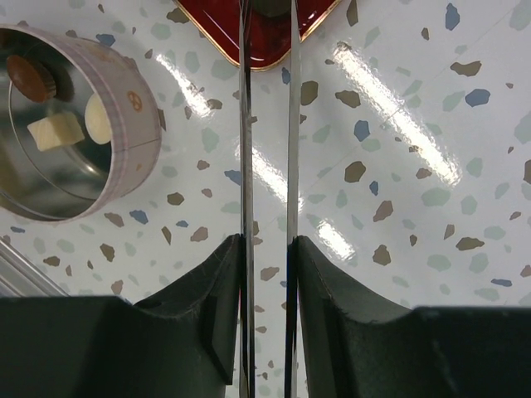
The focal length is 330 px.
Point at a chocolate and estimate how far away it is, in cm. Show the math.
Position in the image: (30, 76)
Edges: (18, 89), (42, 65)
Size in the image = √((42 - 18)² + (89 - 65)²) = 34 px
True size ≈ 2.6 cm
Depth = focal length · true size / size in the image = 330 · 2.6 / 34 = 25.2 cm
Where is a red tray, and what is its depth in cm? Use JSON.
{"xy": [216, 16], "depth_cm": 23.4}
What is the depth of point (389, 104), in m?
0.238
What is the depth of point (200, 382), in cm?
6.9
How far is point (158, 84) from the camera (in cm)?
26.0
